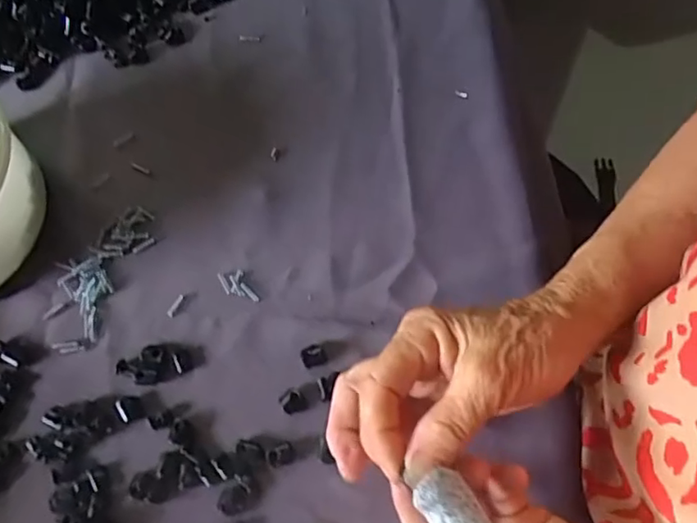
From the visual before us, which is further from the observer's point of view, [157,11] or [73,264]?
[157,11]

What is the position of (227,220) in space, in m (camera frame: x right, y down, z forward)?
(-0.085, -0.029, 0.399)

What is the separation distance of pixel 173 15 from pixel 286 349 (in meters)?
0.296

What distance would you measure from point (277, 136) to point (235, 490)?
0.243 meters

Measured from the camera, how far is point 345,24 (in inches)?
17.85

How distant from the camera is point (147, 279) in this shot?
0.385m

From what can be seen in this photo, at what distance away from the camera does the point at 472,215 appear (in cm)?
38.5

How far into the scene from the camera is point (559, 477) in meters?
0.329

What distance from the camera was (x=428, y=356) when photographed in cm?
26.9

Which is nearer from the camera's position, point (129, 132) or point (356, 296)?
point (356, 296)

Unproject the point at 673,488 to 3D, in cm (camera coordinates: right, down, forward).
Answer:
(14.5, 10.1, 25.3)

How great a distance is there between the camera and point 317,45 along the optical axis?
0.450 meters

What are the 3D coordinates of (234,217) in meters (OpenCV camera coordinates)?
(-0.081, -0.031, 0.400)

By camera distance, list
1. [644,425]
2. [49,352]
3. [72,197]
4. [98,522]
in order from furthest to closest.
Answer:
[72,197], [49,352], [98,522], [644,425]

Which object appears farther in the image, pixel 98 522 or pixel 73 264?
pixel 73 264

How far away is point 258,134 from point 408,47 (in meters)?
0.138

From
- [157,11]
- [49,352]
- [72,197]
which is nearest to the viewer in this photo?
[49,352]

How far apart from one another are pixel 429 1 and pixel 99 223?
31.2 centimetres

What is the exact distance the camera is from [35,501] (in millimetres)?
334

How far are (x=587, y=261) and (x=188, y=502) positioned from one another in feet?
0.853

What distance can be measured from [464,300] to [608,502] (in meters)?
0.136

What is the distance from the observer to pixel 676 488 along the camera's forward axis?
0.825 feet

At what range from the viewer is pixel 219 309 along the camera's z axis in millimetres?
375
